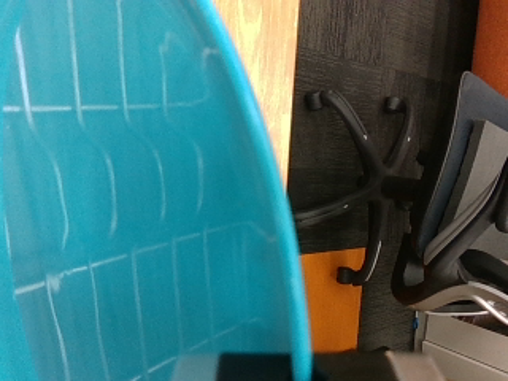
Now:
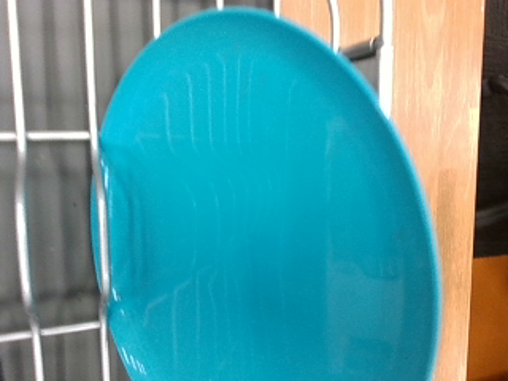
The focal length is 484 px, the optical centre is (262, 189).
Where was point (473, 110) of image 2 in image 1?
[285, 116]
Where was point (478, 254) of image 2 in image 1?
[307, 252]
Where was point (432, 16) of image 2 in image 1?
[249, 25]
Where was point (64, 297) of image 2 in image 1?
out of view
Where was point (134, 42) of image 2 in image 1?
out of view
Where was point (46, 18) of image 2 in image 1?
out of view
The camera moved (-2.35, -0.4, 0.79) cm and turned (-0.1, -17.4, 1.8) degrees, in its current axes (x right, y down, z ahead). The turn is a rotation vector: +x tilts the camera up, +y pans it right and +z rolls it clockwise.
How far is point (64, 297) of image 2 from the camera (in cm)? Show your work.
Match in image 1: out of view, so can't triangulate
Estimated depth ≈ 24.7 cm
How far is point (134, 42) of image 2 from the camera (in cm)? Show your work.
Match in image 1: out of view, so can't triangulate
Estimated depth ≈ 24.4 cm
